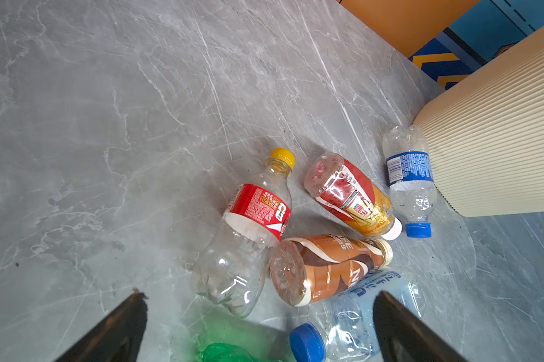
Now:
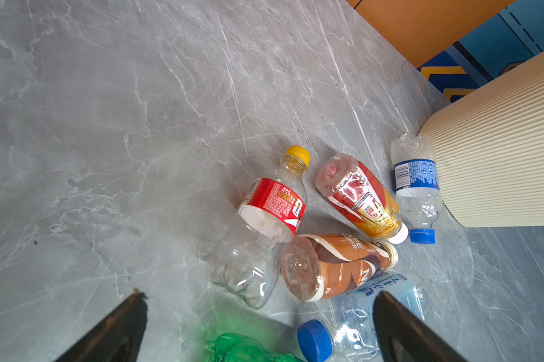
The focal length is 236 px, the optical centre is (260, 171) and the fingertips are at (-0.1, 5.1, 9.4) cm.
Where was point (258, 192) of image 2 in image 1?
[240, 198]
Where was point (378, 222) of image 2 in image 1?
[369, 220]
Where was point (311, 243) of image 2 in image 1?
[296, 247]
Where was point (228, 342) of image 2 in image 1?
[215, 353]
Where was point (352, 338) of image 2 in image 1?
[345, 340]
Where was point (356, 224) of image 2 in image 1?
[347, 222]
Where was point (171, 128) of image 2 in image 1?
[152, 140]
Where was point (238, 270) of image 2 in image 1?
[225, 278]
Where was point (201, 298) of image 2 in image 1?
[189, 308]
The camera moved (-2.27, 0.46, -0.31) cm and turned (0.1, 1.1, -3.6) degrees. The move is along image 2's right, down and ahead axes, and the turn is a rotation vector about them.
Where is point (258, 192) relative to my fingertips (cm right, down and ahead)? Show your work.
Match in image 1: (240, 198)
Lens distortion: small
Without the rotation = (240, 198) rotated by (-0.1, -1.1, 3.6) degrees = (234, 197)
Disparity in x = 234 - 258 = -24 px
Pixels from centre = 234 - 260 = -26 px
Depth = (focal length * move right - pixels from centre * move ahead) / disparity = (236 * (-2.27) - (-26) * (-0.31)) / (-24) = (-535.72 - 8.06) / (-24) = -543.78 / (-24) = 22.7 cm
Right of the camera: about -0.2 cm
Down from the camera: about 1.8 cm
From the fingertips = (right, down, depth) - fingertips = (-0.2, 1.8, 22.7) - (-0.1, 5.1, 9.4) = (-0.1, -3.3, 13.3) cm
Between the fingers? no
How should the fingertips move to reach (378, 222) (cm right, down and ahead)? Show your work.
Match in image 1: (369, 220)
Lens distortion: small
Without the rotation = (369, 220) rotated by (-0.1, -1.1, 3.6) degrees = (360, 227)
Disparity in x = 360 - 378 = -18 px
Pixels from centre = 360 - 260 = 100 px
Depth = (focal length * move right - pixels from centre * move ahead) / disparity = (236 * (-2.27) - 100 * (-0.31)) / (-18) = (-535.72 - (-31)) / (-18) = -504.72 / (-18) = 28.0 cm
Right of the camera: about 14.0 cm
Down from the camera: about 5.7 cm
From the fingertips = (right, down, depth) - fingertips = (14.0, 5.7, 28.0) - (-0.1, 5.1, 9.4) = (14.1, 0.6, 18.6) cm
Between the fingers? no
